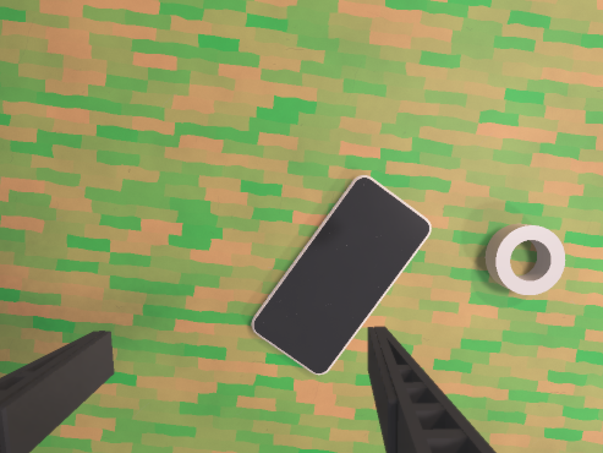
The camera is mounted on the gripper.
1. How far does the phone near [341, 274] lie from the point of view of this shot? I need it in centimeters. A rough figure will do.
Its depth is about 30 cm.
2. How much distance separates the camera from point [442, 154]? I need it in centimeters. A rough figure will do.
I'd say 30 cm.
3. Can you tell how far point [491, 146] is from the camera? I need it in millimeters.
Estimated at 296 mm.
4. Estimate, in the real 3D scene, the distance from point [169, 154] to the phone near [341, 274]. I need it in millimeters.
About 164 mm.
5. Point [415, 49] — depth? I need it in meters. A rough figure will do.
Close to 0.29 m.
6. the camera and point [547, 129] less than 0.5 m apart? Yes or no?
yes
